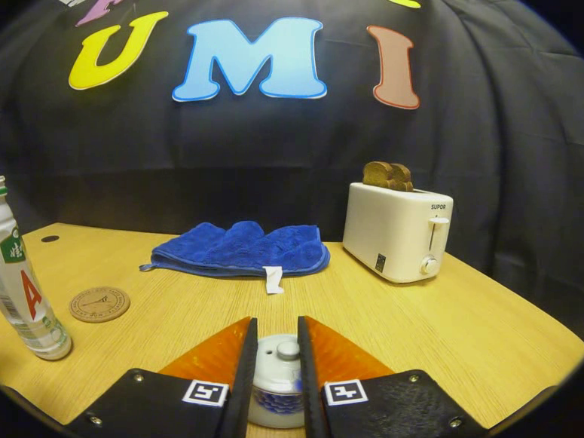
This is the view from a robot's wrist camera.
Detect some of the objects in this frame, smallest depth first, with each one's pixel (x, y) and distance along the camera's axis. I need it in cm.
- white ceramic jar: [289, 382], 10.1 cm
- round wooden coaster: [96, 304], 23.2 cm
- white toaster: [402, 236], 33.4 cm
- blue towel: [208, 249], 40.8 cm
- colorful letter cutout: [288, 43], 47.8 cm
- colorful letter cutout: [394, 88], 53.7 cm

